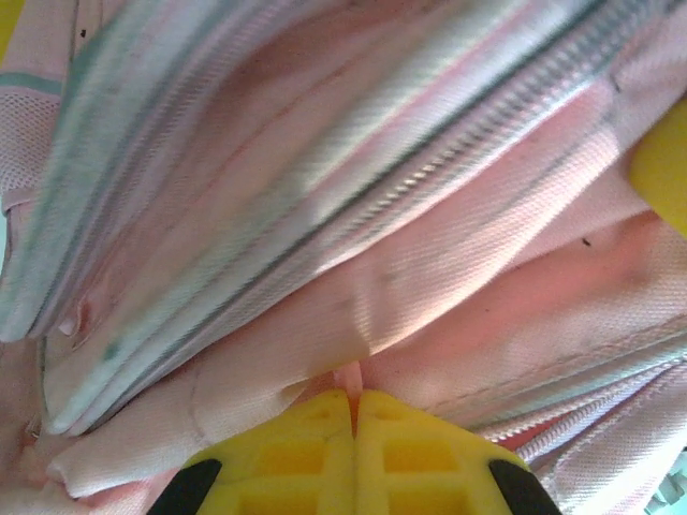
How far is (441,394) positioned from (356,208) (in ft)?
0.150

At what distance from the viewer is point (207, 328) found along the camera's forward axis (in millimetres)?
95

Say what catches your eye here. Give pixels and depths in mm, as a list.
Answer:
- backpack [429,268]: 83 mm

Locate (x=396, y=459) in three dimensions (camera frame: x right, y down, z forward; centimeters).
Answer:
(0.9, 3.2, 6.7)

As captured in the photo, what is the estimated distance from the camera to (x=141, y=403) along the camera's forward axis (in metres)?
0.112

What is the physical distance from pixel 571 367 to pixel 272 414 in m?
0.068

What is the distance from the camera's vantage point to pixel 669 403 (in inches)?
3.91

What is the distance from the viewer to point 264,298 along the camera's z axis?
0.091 metres

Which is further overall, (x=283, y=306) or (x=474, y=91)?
(x=283, y=306)

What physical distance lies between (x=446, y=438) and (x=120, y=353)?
0.249 ft

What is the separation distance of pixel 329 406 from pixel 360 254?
0.030 m

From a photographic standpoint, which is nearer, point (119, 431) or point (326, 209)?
point (326, 209)

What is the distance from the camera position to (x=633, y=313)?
8.8 centimetres

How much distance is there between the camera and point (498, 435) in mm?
93

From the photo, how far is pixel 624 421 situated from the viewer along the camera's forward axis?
0.102m

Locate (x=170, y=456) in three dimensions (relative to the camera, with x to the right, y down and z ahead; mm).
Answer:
(-44, 50, 107)

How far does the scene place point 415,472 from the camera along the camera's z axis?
0.066 metres
